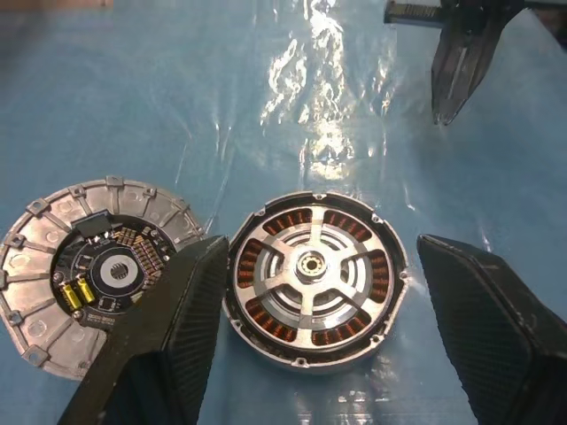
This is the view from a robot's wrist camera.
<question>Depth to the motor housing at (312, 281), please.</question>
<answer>176 mm.</answer>
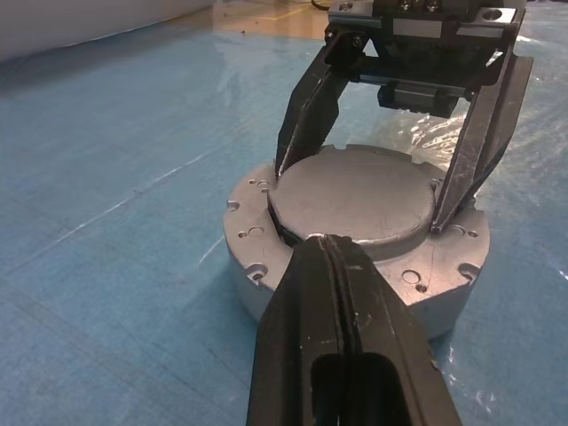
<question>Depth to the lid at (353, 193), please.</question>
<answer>134 mm.</answer>
